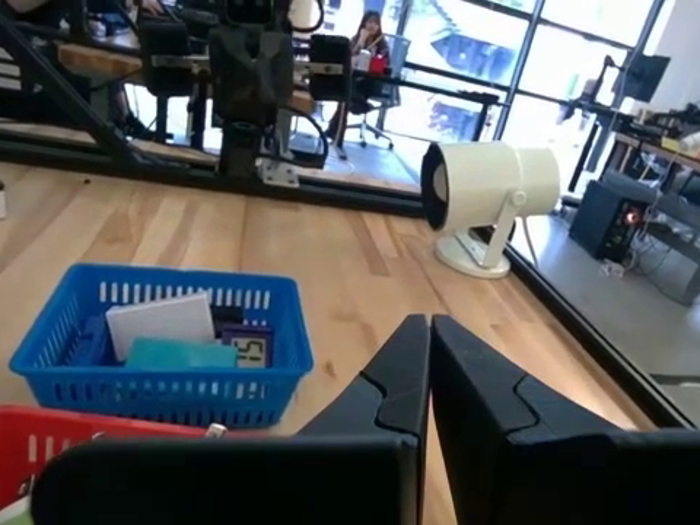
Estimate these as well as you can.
the spot at (575, 67) distance to camera (m): 3.9
the spot at (576, 461) vs the spot at (694, 296) nearer: spot at (576, 461)
the spot at (635, 174) depth from viewpoint (m): 3.3
